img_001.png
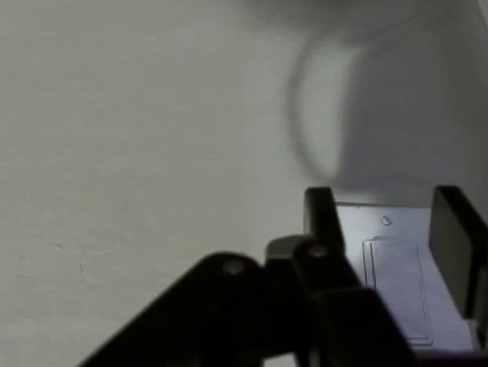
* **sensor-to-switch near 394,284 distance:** 33.0cm
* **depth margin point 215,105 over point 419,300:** 11.4cm
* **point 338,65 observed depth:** 46.7cm
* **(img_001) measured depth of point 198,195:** 38.0cm
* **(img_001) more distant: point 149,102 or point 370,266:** point 149,102
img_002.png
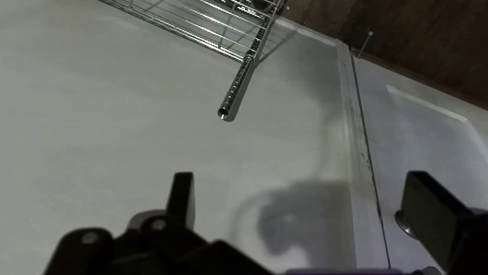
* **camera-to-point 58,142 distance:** 57.1cm
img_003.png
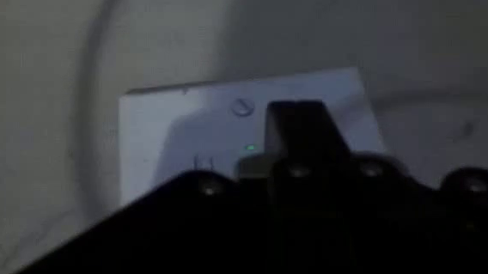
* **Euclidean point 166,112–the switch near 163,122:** 0.4cm
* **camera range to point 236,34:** 22.5cm
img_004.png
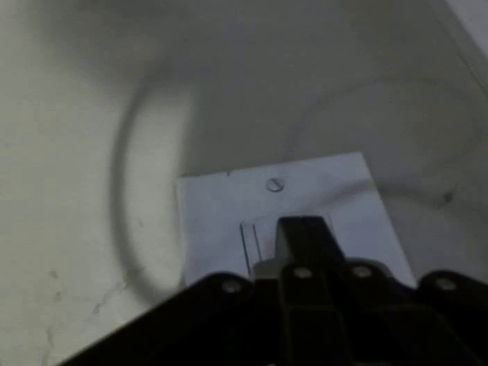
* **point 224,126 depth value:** 23.7cm
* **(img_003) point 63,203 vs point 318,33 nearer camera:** point 63,203
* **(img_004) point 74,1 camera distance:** 31.5cm
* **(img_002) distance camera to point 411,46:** 147.3cm
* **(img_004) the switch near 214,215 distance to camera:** 19.9cm
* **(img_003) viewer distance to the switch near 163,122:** 19.8cm
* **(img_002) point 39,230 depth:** 44.1cm
